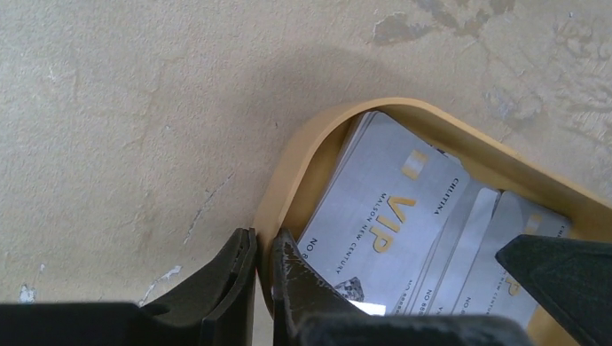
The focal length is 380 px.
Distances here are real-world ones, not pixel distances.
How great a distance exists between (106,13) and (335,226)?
4.71 inches

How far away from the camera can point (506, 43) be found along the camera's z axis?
21.1 centimetres

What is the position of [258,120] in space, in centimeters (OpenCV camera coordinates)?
(-2.1, -2.3, 16.4)

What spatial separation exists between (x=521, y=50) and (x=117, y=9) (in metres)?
0.204

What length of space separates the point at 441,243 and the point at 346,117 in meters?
0.077

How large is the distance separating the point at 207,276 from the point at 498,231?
15.3cm

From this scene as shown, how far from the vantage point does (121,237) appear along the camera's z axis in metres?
0.149

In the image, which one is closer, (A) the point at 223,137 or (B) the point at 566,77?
(A) the point at 223,137

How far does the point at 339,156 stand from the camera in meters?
0.158

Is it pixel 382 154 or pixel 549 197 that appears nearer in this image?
pixel 382 154

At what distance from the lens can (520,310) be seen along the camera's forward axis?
0.202 m

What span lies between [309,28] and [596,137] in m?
0.206

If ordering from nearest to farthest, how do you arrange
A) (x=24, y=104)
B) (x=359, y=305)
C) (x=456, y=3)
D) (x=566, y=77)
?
(x=24, y=104) < (x=359, y=305) < (x=456, y=3) < (x=566, y=77)

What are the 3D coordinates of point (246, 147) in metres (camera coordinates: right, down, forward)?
(-0.026, -0.011, 0.163)

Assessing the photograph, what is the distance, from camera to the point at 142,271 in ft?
0.505

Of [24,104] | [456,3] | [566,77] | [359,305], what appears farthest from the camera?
[566,77]

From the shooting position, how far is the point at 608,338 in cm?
11.3

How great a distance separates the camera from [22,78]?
0.128 meters

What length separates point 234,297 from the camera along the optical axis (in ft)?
0.258

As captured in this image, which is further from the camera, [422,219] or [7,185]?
[422,219]

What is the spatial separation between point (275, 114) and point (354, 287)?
0.268 ft

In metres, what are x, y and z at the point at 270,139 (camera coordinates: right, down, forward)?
(-0.016, -0.015, 0.167)

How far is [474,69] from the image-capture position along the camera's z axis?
205 millimetres
